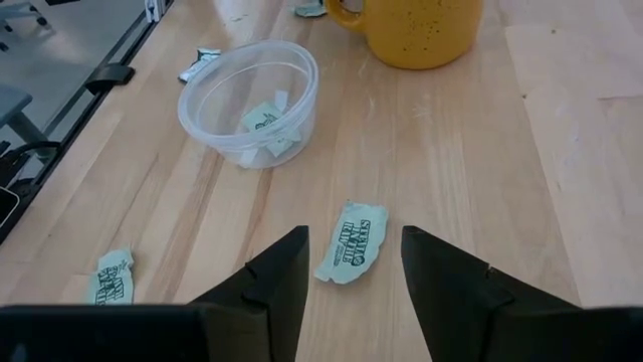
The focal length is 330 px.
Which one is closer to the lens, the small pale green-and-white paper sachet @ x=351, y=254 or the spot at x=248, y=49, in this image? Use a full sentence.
Comparing the small pale green-and-white paper sachet @ x=351, y=254 with the spot at x=248, y=49, the nearer to the camera is the small pale green-and-white paper sachet @ x=351, y=254.
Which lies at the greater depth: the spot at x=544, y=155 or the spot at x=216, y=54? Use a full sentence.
Of the spot at x=544, y=155 and the spot at x=216, y=54, the one sitting further away is the spot at x=216, y=54.
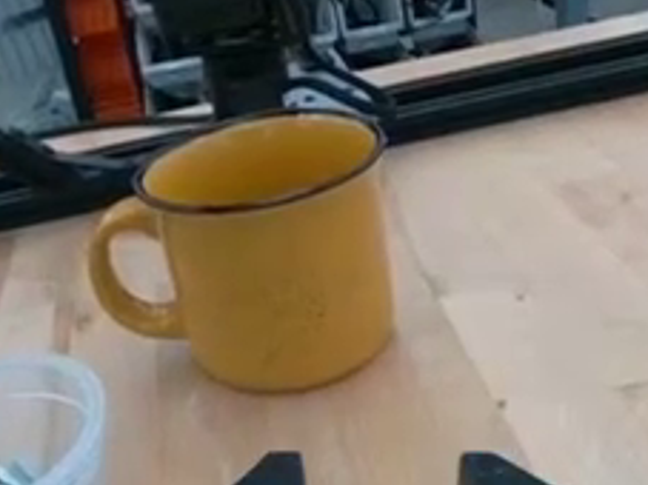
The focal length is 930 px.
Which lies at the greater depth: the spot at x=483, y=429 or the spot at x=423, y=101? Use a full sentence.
Of the spot at x=483, y=429 and the spot at x=423, y=101, the one sitting further away is the spot at x=423, y=101.
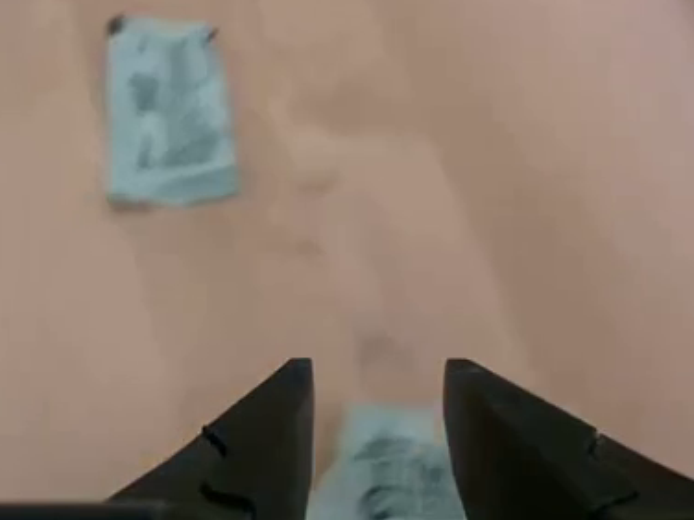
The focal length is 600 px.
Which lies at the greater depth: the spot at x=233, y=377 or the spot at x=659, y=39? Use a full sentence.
Of the spot at x=233, y=377 and the spot at x=659, y=39, the one sitting further away is the spot at x=659, y=39.
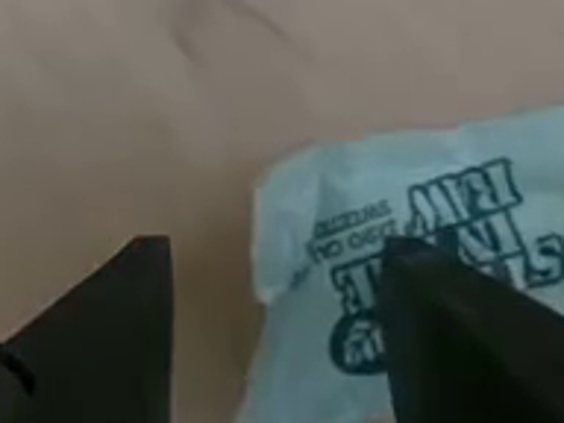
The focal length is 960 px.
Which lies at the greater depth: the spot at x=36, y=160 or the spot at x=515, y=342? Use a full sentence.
Of the spot at x=36, y=160 and the spot at x=515, y=342, the one sitting further away is the spot at x=36, y=160.
